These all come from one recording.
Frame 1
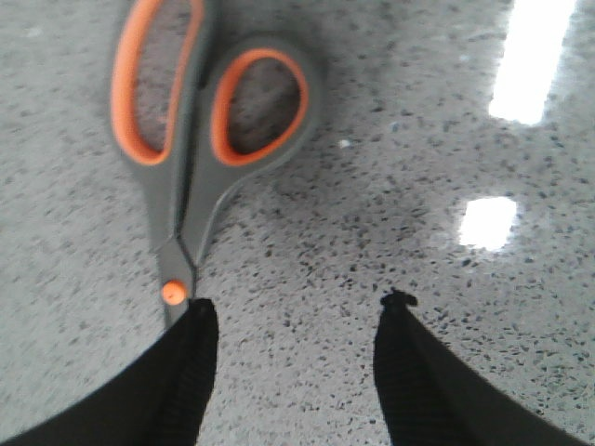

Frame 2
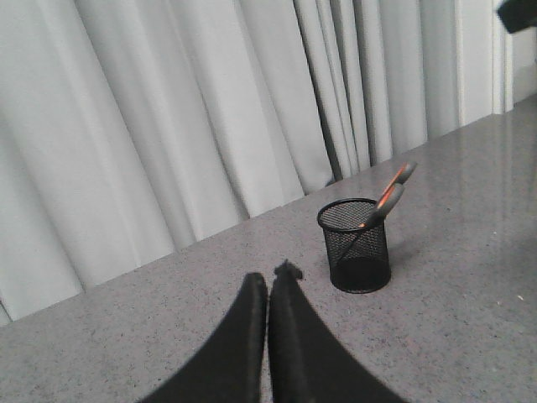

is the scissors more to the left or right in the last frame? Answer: right
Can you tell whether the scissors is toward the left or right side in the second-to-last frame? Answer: left
